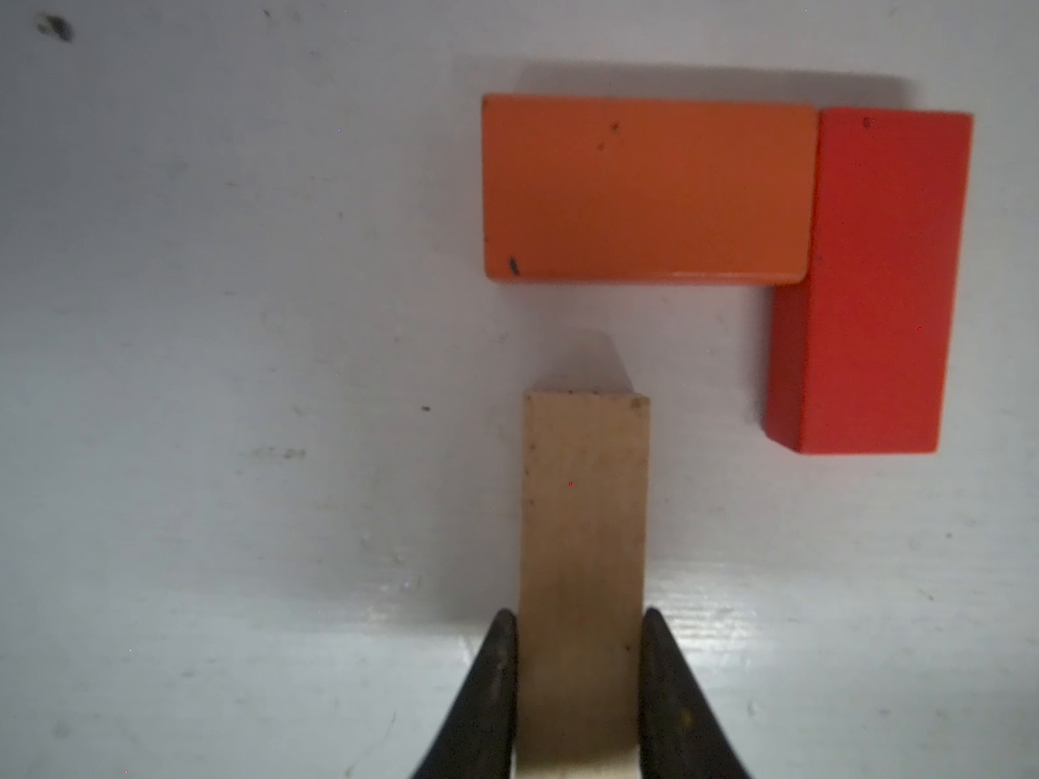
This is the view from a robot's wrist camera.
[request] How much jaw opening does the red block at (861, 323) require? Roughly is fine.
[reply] About 3 centimeters, judging by the image.
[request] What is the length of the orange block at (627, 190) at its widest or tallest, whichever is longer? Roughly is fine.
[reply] Approximately 6 centimeters.
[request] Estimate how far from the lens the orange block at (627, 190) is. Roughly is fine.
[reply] Its depth is about 8 centimeters.
